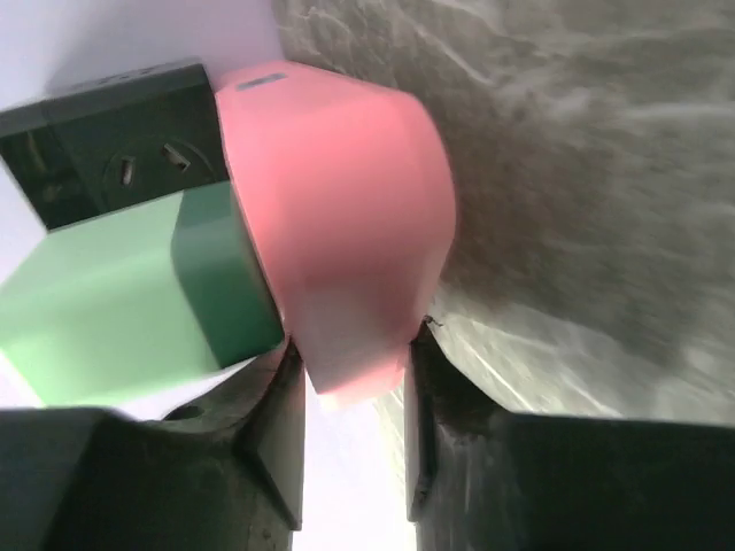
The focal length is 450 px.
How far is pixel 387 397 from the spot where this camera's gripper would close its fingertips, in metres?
0.14

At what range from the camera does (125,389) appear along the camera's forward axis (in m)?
0.11

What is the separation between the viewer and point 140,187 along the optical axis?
0.537 feet

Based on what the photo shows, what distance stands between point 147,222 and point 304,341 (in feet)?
0.17

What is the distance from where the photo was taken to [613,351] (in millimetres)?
96

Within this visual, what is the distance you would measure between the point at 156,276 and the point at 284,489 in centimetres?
5.5

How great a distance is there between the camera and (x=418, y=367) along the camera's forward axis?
102 mm

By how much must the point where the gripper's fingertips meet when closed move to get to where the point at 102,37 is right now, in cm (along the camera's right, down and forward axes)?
(-8.8, -9.9, 0.3)

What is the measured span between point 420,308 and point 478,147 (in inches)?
1.65

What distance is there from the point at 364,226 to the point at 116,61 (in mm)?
132

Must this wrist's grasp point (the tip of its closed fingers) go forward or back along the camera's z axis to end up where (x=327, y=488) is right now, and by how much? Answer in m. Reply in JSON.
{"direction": "forward", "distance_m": 0.194}

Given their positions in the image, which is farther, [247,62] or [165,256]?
[247,62]

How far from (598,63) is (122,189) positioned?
156mm

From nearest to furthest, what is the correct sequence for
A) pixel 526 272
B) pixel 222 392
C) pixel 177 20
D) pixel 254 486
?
pixel 254 486, pixel 222 392, pixel 526 272, pixel 177 20

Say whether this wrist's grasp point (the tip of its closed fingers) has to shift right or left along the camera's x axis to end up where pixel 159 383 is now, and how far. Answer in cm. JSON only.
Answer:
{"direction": "left", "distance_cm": 4.8}

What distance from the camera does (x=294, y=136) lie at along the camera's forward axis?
0.299 feet

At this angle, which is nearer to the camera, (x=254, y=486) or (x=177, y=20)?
(x=254, y=486)

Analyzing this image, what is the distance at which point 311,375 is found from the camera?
10.3cm

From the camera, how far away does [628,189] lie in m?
0.08

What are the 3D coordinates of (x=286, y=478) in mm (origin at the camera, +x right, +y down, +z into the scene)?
(-16, 36, 78)

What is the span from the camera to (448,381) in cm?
9.2

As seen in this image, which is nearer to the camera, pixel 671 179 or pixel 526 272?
pixel 671 179

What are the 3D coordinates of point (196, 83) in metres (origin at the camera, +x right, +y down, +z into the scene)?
(-0.062, -0.065, 0.154)

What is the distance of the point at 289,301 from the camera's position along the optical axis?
0.10 meters

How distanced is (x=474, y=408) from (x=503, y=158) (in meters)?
0.05

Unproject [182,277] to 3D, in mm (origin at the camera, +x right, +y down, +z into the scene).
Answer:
(-44, 1, 102)

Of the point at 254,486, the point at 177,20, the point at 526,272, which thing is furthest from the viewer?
the point at 177,20
